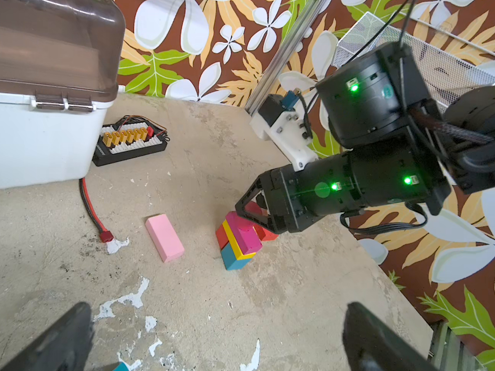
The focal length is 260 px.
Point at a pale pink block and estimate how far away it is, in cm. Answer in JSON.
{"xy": [162, 234], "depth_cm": 35.2}
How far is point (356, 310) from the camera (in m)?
0.088
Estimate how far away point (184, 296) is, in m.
0.324
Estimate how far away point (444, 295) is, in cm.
56.3
